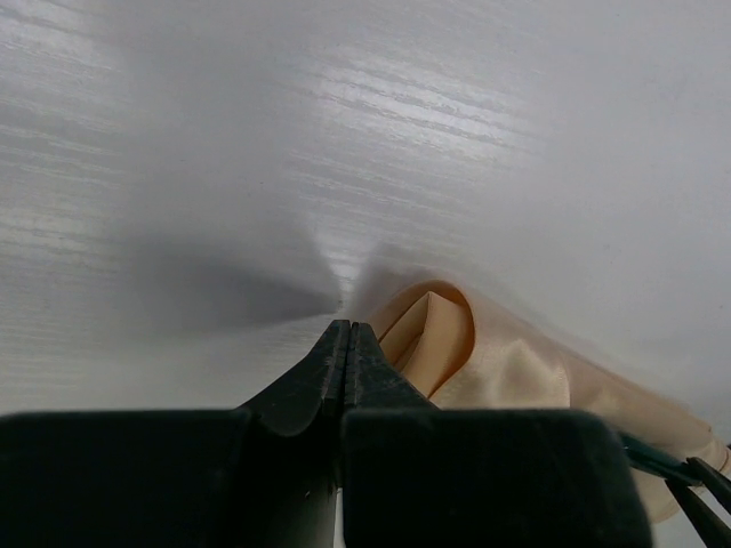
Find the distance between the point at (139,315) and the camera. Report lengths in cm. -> Close to 13.6 centimeters.
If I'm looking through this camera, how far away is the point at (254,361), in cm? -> 15.7 centimeters or so.
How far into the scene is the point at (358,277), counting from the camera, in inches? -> Roughly 6.2 inches from the viewpoint.
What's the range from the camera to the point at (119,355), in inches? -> That's 5.5 inches.
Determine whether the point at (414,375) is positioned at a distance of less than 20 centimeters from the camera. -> Yes.
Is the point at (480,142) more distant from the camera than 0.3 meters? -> No.
